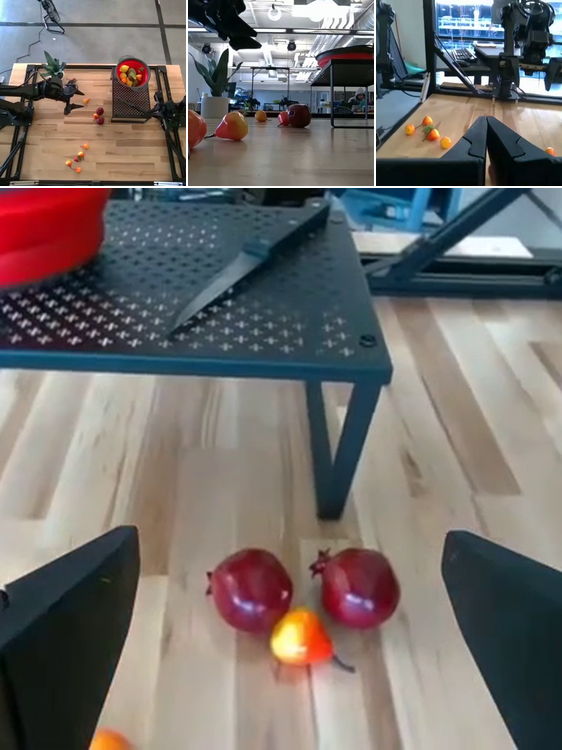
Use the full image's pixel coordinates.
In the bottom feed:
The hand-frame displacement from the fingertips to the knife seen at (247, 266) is 13 mm left, 69 mm up and 249 mm forward.
